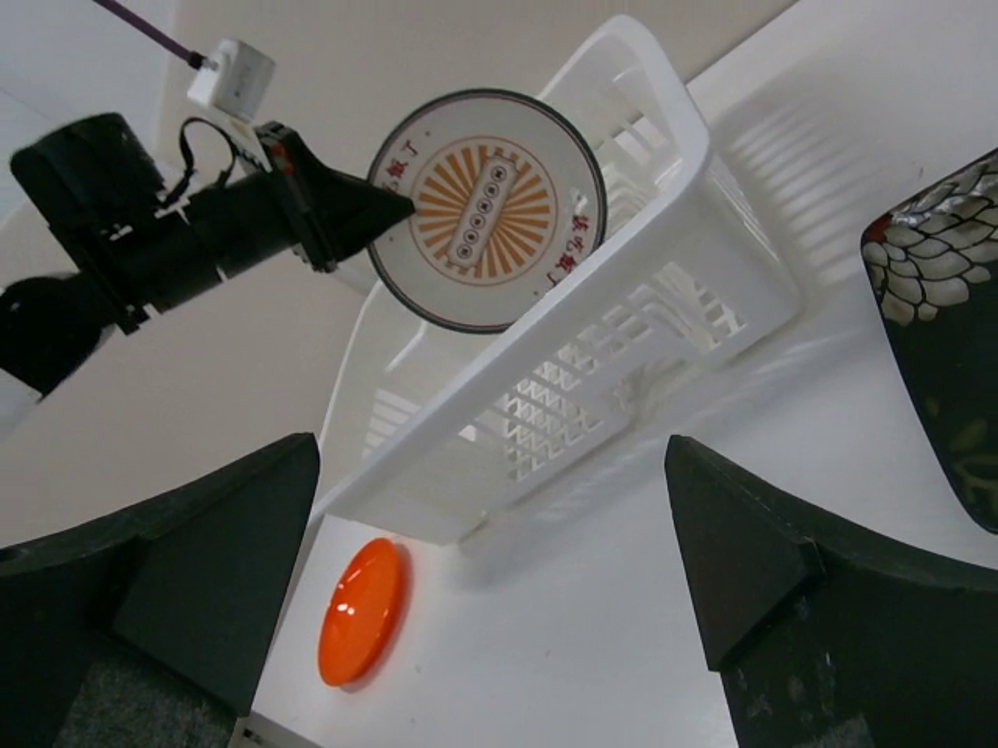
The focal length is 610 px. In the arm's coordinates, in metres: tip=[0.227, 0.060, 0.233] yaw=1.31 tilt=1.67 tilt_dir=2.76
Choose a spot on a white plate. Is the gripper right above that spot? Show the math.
White plate: pixel (501, 178)
Spot straight below the gripper: (922, 690)
Gap right in the picture ≈ -0.079 m
Gap up in the picture ≈ 0.376 m
Picture right, in the arm's axes = (cos(yaw), sin(yaw)) = (cos(1.31), sin(1.31)) = (0.258, 0.966)
Picture up, in the arm's axes = (-sin(yaw), cos(yaw)) = (-0.966, 0.258)
Move = gap right × picture right + gap up × picture up = -0.079 × (0.258, 0.966) + 0.376 × (-0.966, 0.258) = (-0.384, 0.021) m
New position = tip + move = (0.227, 0.060) + (-0.384, 0.021) = (-0.157, 0.081) m
Distance to move = √((-0.384)² + 0.021²) = 0.385 m
Lined up (within 0.02 m)? 0.385 ≥ 0.02, so no
